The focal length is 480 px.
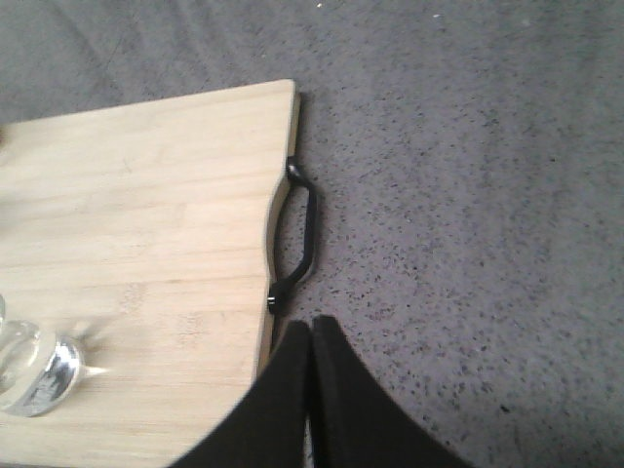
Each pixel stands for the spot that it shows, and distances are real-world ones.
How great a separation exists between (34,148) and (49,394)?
9.26 inches

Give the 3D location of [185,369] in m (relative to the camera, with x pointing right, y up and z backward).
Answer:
(-0.067, -0.075, -0.246)

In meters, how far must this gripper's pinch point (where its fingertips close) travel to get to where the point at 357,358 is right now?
0.025

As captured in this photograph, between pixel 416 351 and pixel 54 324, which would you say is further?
pixel 54 324

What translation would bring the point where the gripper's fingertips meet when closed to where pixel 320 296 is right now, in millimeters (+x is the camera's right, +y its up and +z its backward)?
(2, -10, -156)

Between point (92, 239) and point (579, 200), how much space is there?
30.1 centimetres

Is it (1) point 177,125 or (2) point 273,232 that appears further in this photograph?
(1) point 177,125

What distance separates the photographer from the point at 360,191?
1.021 ft

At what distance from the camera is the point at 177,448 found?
0.223 metres

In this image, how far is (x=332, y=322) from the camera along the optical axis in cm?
11.3

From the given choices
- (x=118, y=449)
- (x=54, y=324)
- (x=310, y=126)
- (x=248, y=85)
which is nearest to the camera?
(x=118, y=449)

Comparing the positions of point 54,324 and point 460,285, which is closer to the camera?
point 460,285

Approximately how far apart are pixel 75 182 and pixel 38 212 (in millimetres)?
33

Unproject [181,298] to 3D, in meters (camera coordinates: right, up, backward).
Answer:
(-0.076, -0.043, -0.273)

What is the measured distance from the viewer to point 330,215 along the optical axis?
306 millimetres

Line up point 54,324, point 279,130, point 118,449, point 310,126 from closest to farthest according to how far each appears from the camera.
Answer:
point 118,449
point 54,324
point 279,130
point 310,126

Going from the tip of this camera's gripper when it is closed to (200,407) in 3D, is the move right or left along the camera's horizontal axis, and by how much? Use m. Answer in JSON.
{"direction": "left", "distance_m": 0.056}

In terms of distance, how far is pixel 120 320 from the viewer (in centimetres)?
27.5

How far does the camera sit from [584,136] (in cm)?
29.4

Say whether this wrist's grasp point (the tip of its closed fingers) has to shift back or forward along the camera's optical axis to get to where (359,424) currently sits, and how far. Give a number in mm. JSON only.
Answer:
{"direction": "back", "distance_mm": 45}

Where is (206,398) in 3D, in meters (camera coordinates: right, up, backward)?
(-0.053, -0.085, -0.234)

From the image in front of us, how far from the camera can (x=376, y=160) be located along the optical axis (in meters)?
0.324

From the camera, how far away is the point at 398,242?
11.11 inches

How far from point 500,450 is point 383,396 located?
16.0cm

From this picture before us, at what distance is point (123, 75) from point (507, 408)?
17.19 inches

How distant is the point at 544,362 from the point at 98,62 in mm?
486

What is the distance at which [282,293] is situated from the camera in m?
0.268
